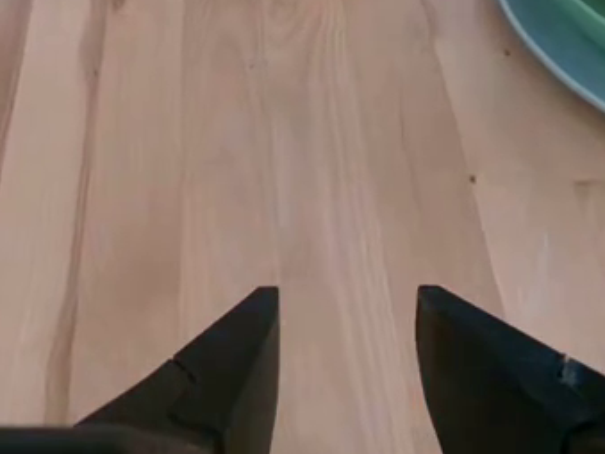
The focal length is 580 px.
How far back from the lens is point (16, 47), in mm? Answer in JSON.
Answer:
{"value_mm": 330}
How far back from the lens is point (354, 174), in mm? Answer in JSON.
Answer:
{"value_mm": 283}
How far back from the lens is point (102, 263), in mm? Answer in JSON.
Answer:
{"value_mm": 267}
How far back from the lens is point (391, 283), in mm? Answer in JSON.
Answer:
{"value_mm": 258}
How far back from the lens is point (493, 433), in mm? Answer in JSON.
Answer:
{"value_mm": 76}
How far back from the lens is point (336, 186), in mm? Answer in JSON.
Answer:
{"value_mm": 281}
